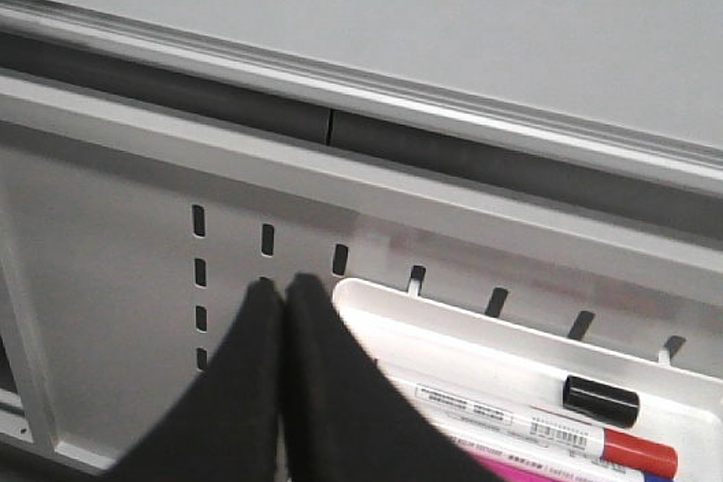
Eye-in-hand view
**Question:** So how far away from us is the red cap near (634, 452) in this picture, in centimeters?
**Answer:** 30.1 cm.

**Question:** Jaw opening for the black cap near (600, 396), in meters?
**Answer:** 0.017 m.

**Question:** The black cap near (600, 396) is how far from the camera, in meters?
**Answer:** 0.320 m.

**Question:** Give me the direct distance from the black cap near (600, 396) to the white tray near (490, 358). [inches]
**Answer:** 2.0 in.

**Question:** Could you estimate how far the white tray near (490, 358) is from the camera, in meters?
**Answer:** 0.340 m.

